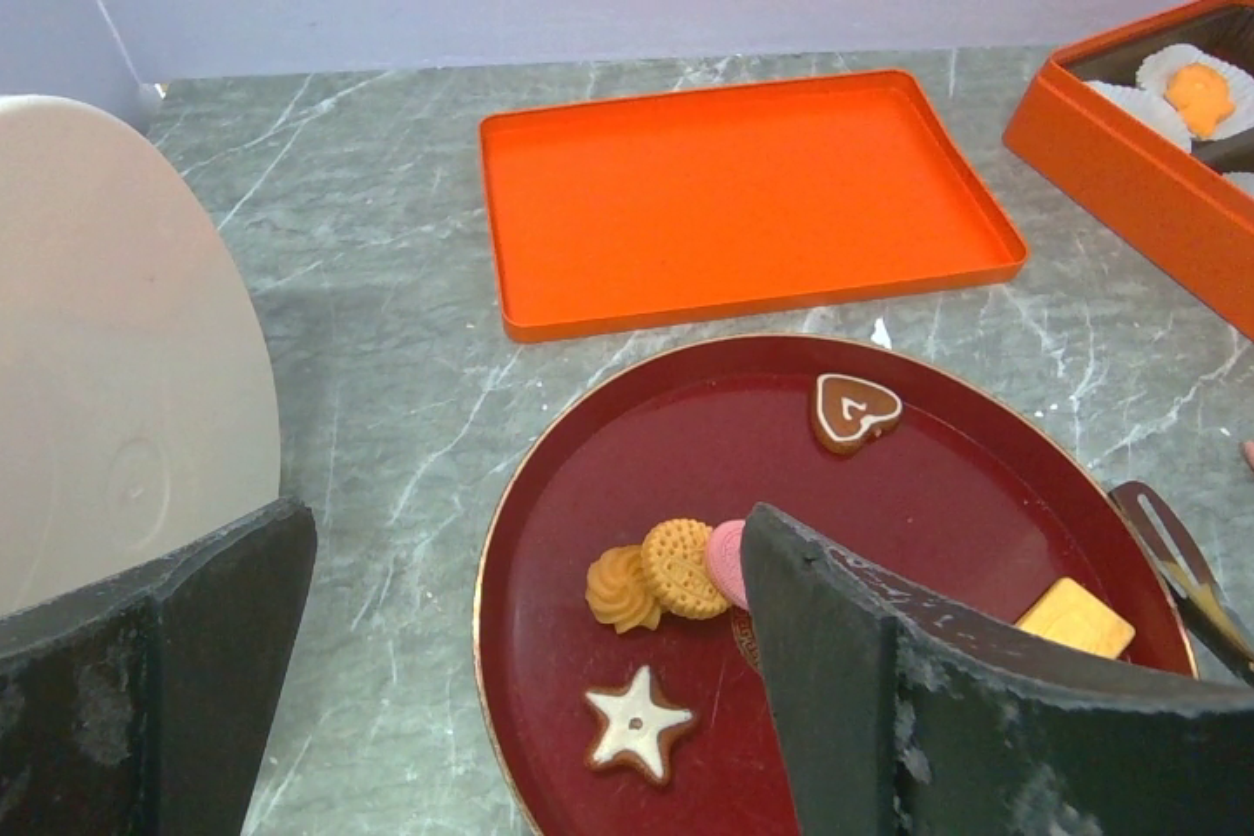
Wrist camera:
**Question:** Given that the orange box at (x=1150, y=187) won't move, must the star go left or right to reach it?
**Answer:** right

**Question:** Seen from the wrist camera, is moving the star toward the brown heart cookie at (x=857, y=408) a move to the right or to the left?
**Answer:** right

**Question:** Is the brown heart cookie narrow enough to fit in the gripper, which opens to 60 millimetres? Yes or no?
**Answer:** yes

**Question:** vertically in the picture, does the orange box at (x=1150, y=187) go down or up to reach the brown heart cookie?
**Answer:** down

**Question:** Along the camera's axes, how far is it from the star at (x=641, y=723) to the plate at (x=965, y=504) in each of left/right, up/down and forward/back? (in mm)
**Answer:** 170 millimetres to the right / 85 millimetres up / 62 millimetres forward

